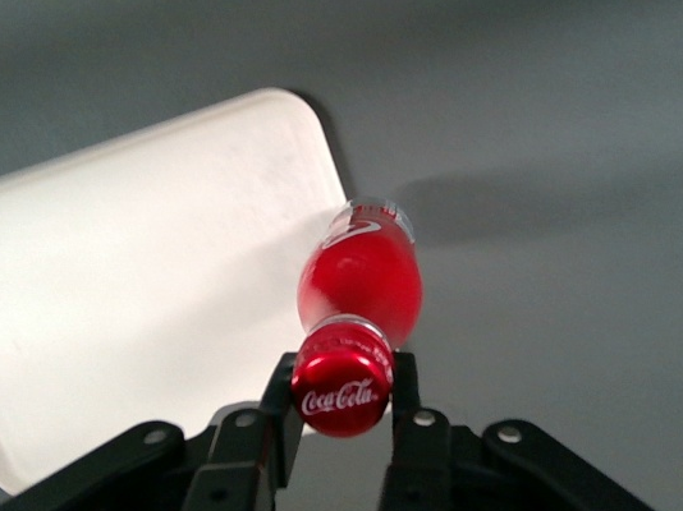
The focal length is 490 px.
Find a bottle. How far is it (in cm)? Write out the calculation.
Location: (361, 285)
Opposite edges: (300, 313), (416, 321)
Size in the image = sqrt((416 - 300)^2 + (321 - 313)^2) = 116 px
True size ≈ 4.5 cm
Depth = focal length * true size / size in the image = 490 * 4.5 / 116 = 19.0 cm
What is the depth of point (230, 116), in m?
0.351
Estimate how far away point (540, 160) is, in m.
0.349
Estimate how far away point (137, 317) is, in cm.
39.0
